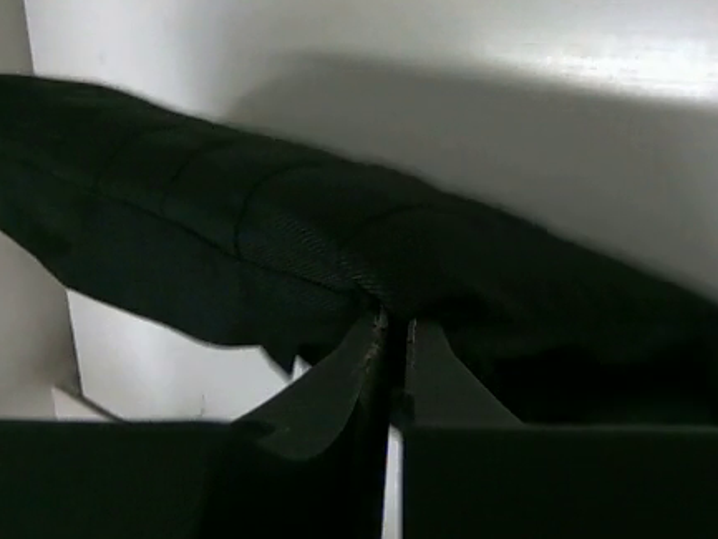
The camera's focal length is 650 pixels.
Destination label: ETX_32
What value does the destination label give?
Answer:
The destination label gives ETX_32.
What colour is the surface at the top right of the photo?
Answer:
It is a pale grey or off-white.
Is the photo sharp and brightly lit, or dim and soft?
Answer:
It is dim and rather soft, with little detail in the dark areas.
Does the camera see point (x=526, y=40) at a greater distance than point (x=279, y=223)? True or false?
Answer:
True
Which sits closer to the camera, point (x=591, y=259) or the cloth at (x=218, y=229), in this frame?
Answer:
Between the cloth at (x=218, y=229) and point (x=591, y=259), the nearer to the camera turns out to be the cloth at (x=218, y=229).
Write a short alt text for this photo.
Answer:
Dark, fabric-like material between the tips of a black gripper, against a pale surface.
